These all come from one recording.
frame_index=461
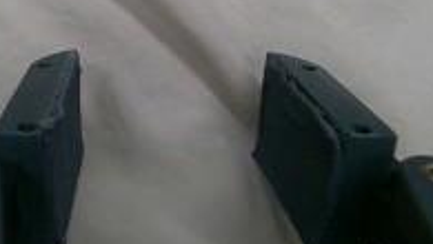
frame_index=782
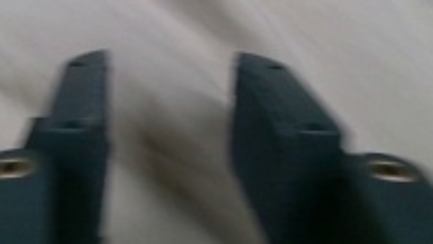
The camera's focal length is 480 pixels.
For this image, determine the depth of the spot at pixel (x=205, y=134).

14.7 cm

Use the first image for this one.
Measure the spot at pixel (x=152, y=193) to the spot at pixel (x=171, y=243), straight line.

1.4 cm

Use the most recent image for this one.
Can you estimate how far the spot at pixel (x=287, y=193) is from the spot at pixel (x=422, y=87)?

10.1 cm

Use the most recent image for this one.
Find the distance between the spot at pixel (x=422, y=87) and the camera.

16.5 cm

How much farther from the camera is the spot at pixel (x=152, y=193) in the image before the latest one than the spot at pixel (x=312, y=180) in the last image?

5.9 cm

